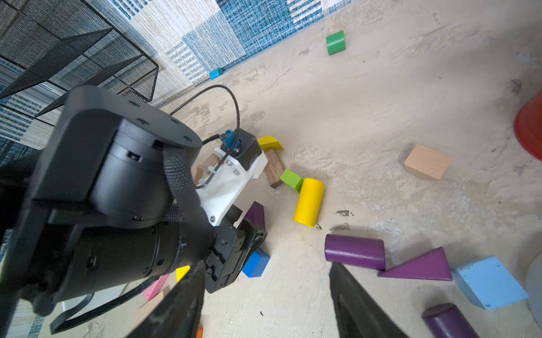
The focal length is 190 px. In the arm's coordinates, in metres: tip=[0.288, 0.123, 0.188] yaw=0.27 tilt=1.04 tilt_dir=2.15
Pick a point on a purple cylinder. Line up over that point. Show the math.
Purple cylinder: pixel (355, 251)
Where the gripper would land: (335, 278)
Error right in the picture ≈ 0.030 m
Error up in the picture ≈ 0.024 m
Picture right, in the arm's axes = (cos(yaw), sin(yaw)) = (cos(0.27), sin(0.27)) = (0.964, 0.267)
Picture up, in the arm's axes = (-sin(yaw), cos(yaw)) = (-0.267, 0.964)
Move = error right × picture right + error up × picture up = 0.030 × (0.964, 0.267) + 0.024 × (-0.267, 0.964) = (0.023, 0.031) m
Target = tip + move = (0.288, 0.123) + (0.023, 0.031) = (0.311, 0.154) m
Distance to move = √(0.023² + 0.031²) = 0.039 m
Already lined up (within 0.02 m)? 0.039 ≥ 0.02, so no
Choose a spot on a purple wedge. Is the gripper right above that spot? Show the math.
Purple wedge: pixel (422, 266)
Where the gripper would land: (335, 278)
Error right in the picture ≈ 0.087 m
Error up in the picture ≈ 0.009 m
Picture right, in the arm's axes = (cos(yaw), sin(yaw)) = (cos(0.27), sin(0.27)) = (0.964, 0.267)
Picture up, in the arm's axes = (-sin(yaw), cos(yaw)) = (-0.267, 0.964)
Move = error right × picture right + error up × picture up = 0.087 × (0.964, 0.267) + 0.009 × (-0.267, 0.964) = (0.081, 0.032) m
Target = tip + move = (0.288, 0.123) + (0.081, 0.032) = (0.369, 0.155) m
Distance to move = √(0.081² + 0.032²) = 0.087 m
Lined up (within 0.02 m)? 0.087 ≥ 0.02, so no
